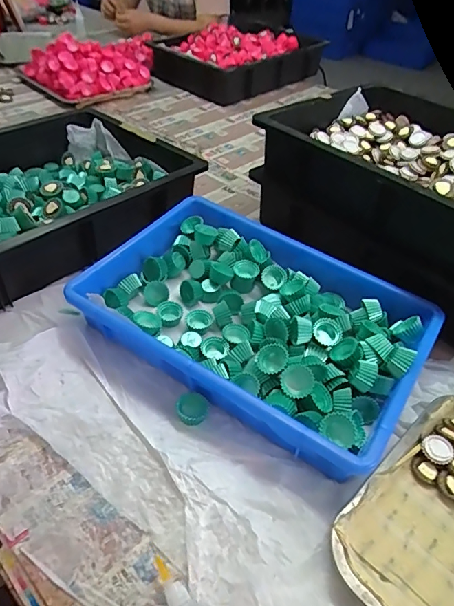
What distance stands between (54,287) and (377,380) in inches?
15.96

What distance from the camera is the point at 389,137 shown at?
0.687 m

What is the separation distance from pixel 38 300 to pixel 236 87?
75.8 centimetres

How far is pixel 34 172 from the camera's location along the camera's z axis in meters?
0.657

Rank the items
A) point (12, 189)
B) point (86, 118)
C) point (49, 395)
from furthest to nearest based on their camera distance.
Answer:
point (86, 118) → point (12, 189) → point (49, 395)

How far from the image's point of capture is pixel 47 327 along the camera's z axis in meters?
0.492

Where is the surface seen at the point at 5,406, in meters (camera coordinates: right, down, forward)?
(-0.216, 0.102, 0.419)

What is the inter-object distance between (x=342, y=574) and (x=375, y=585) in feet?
0.106

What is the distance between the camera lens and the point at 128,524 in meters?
0.361

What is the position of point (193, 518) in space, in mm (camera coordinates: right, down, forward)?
(-28, 181, 359)

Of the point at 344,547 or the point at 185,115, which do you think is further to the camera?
the point at 185,115

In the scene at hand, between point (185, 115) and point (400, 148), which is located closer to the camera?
point (400, 148)

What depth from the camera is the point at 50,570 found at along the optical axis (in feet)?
1.093

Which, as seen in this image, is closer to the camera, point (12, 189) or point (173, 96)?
point (12, 189)

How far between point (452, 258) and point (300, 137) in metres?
0.243

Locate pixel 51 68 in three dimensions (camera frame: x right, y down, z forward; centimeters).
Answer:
(-42.9, -57.5, 104.7)

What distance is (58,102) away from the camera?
105.1 cm

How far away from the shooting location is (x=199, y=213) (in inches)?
23.64

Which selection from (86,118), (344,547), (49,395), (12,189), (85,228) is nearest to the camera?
(344,547)

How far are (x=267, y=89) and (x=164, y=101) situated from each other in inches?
11.27

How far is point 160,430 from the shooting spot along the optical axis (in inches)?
16.36

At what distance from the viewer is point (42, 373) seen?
0.451 m

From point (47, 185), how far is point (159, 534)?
1.639ft
